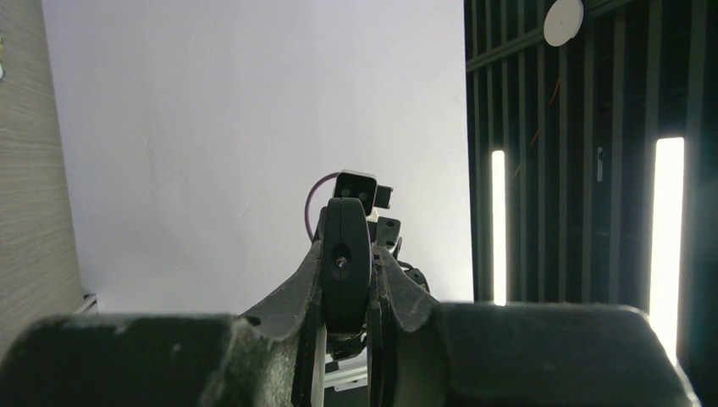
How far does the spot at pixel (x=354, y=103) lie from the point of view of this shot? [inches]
34.8 in from the camera.
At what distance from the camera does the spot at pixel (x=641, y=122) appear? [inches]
Close to 71.9 in.
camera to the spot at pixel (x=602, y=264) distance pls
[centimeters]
About 200.3 cm from the camera.
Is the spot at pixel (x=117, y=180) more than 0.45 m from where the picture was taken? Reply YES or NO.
YES.
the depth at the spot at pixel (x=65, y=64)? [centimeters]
Close to 68.0 cm.
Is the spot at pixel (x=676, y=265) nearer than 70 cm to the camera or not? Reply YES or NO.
NO.
